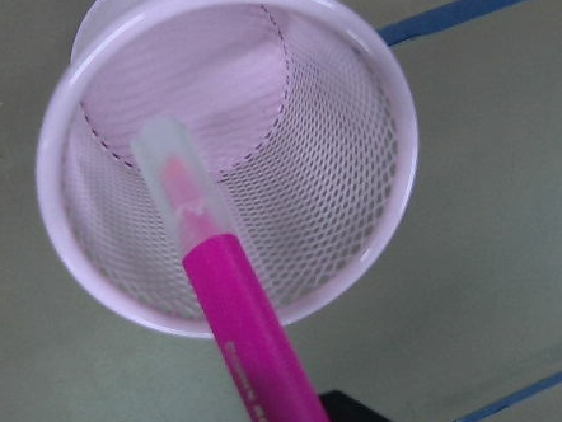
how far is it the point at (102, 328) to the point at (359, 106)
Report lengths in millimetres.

about 161 millimetres

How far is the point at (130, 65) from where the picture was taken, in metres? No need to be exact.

about 0.21 metres

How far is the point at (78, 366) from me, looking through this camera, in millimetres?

about 265 millimetres

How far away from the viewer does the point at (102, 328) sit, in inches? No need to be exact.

about 10 inches

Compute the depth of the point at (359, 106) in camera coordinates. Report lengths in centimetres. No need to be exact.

about 16 centimetres

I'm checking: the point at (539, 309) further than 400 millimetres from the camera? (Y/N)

N

